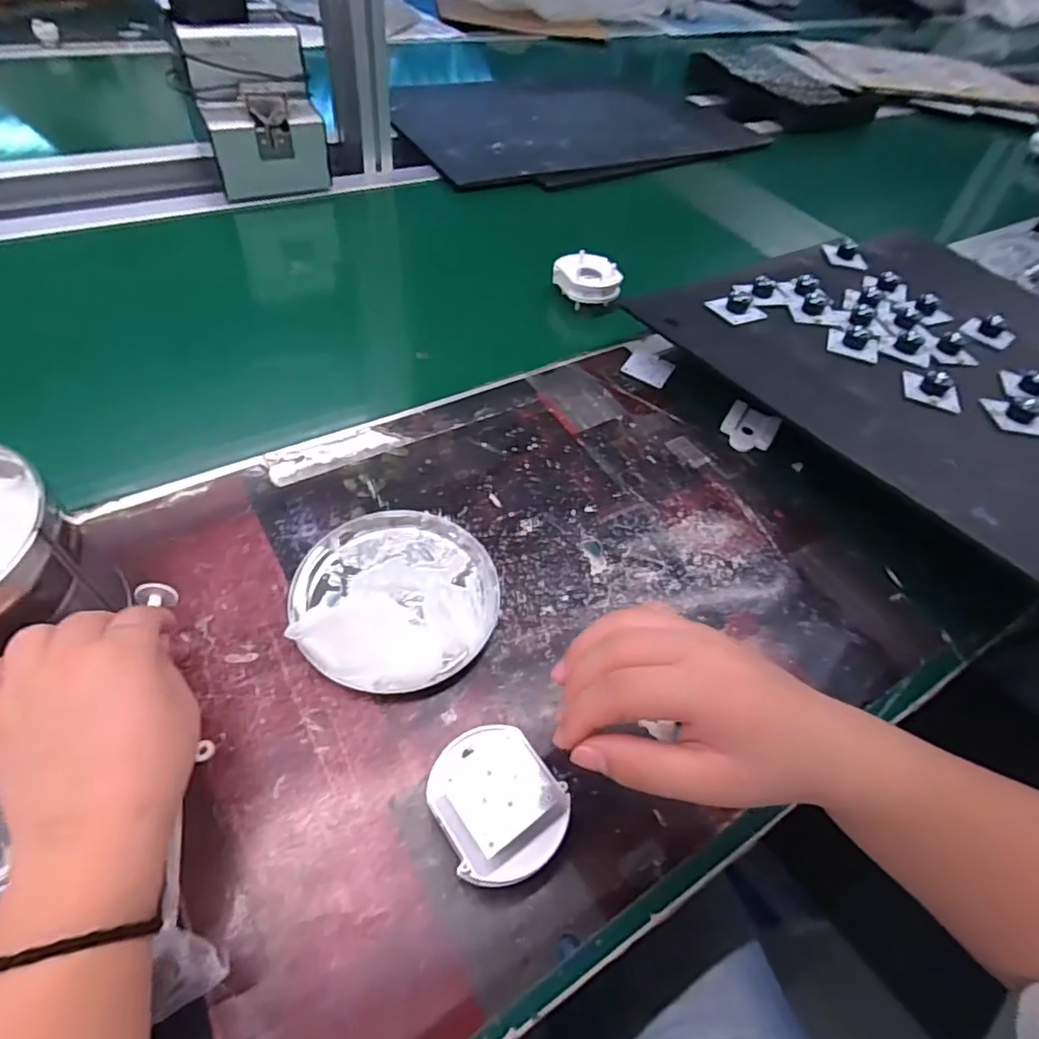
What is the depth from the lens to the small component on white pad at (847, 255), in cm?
66.9
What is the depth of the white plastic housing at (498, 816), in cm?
29.8
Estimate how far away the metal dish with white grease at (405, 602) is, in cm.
37.7
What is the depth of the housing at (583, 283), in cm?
61.8
